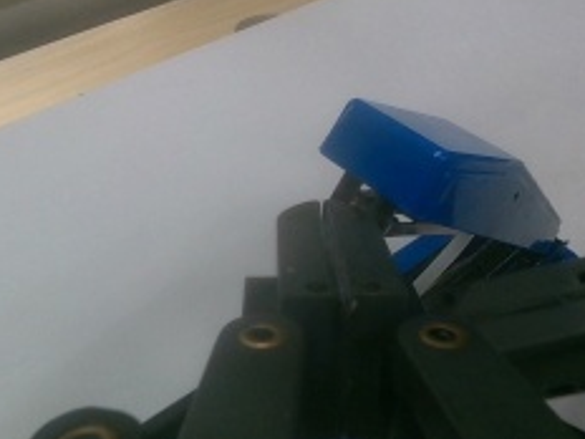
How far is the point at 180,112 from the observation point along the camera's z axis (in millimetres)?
265

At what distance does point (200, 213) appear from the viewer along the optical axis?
0.714 ft

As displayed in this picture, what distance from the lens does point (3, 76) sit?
32.1 cm

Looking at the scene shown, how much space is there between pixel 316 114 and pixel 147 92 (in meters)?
0.087

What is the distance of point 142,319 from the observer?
0.594 feet

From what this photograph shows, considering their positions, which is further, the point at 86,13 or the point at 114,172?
the point at 86,13

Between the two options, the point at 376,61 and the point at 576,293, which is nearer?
the point at 576,293

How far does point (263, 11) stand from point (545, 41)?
190 millimetres

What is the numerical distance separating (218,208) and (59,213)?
2.48 inches

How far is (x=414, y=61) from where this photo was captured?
311 millimetres

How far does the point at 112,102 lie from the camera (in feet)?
0.878

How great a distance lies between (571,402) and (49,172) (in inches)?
8.35

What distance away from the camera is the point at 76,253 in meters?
0.199

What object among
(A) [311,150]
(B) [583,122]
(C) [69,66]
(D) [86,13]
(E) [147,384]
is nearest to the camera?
(E) [147,384]

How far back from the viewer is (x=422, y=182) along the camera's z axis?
9.6cm

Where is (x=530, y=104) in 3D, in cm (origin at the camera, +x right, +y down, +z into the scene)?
(12.1, -5.9, 28.4)

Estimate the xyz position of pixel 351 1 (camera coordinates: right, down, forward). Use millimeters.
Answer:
(39, -145, 363)

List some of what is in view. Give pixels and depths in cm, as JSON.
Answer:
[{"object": "raised blue lid", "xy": [440, 172], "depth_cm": 9.6}]
